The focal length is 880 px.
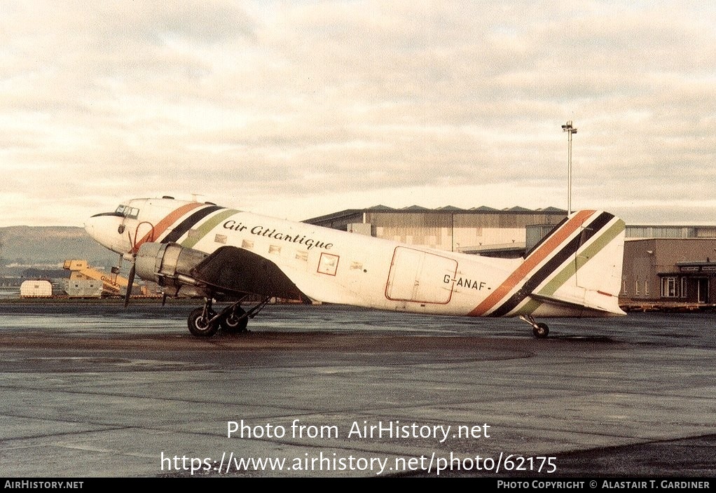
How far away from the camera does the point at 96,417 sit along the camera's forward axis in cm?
1276

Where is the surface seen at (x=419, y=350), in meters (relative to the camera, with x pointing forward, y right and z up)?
(27.25, 1.89, -3.21)

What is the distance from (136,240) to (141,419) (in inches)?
950

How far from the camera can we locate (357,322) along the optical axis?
167ft

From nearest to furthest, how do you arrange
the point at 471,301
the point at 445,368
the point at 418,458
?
1. the point at 418,458
2. the point at 445,368
3. the point at 471,301

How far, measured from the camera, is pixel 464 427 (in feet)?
39.5

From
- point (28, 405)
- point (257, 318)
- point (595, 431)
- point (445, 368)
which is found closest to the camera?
point (595, 431)

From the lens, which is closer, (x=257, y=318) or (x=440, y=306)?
(x=440, y=306)

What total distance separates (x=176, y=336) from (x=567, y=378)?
61.0 ft

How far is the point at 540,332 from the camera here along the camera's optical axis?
33281 millimetres

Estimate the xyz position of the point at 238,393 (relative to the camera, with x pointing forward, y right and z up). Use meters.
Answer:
(15.69, -2.12, -2.62)

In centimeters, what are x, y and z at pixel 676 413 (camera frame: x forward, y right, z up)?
(1363, 491, -258)

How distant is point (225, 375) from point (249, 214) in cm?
1689

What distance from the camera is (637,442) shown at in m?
11.0

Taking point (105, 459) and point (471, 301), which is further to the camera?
point (471, 301)

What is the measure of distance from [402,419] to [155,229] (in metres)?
24.5

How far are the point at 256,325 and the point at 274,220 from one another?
29.7 ft

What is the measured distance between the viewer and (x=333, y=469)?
9289mm

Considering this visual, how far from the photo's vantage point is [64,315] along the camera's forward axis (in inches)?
2260

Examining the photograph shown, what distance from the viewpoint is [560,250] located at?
1297 inches

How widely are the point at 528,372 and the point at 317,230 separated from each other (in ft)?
52.9

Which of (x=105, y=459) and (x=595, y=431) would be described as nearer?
(x=105, y=459)

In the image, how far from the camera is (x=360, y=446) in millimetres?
10570
